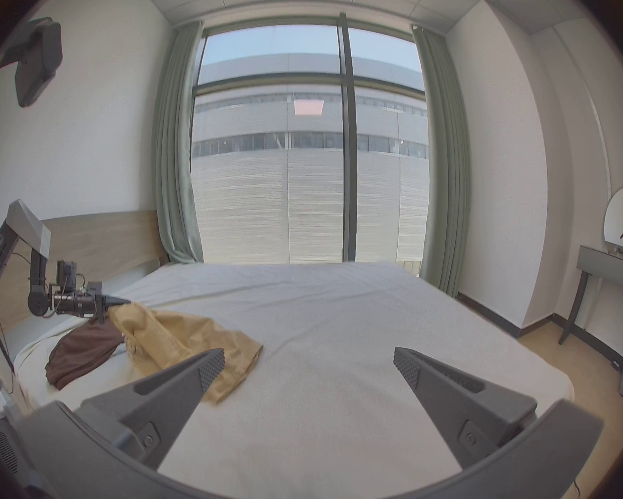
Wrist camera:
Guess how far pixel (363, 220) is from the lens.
153 cm
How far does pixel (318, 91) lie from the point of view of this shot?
139 cm
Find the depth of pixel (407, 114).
140 cm
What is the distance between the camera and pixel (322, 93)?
139 cm
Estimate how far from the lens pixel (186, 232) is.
134 cm
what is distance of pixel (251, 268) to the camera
131 cm
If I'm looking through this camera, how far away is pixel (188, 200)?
132 cm
